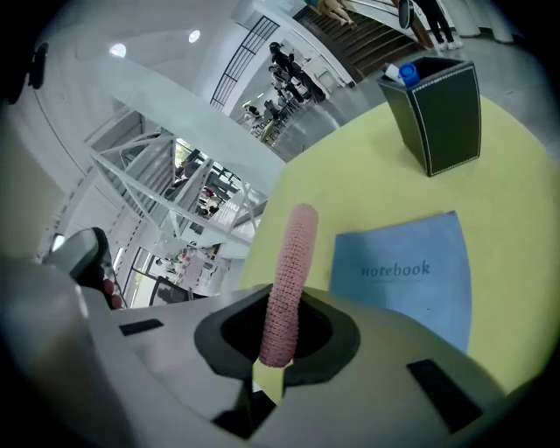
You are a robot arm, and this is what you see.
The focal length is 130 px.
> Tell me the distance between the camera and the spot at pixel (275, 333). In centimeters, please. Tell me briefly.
Roughly 7.1 cm from the viewpoint.
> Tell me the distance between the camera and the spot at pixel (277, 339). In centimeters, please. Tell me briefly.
Roughly 7.0 cm from the viewpoint.
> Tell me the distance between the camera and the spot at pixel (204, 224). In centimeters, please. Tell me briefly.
Roughly 77.5 cm from the viewpoint.
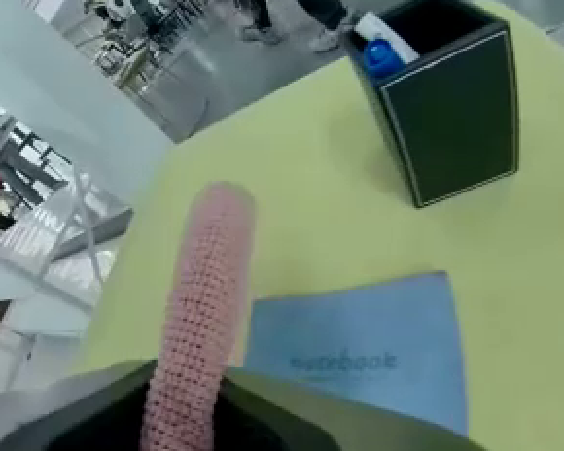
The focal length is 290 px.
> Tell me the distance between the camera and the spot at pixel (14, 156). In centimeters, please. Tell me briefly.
Roughly 230.9 cm from the viewpoint.
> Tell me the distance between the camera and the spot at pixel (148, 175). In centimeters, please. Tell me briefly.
Roughly 91.3 cm from the viewpoint.
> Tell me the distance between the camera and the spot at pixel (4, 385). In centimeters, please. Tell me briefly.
Roughly 162.2 cm from the viewpoint.
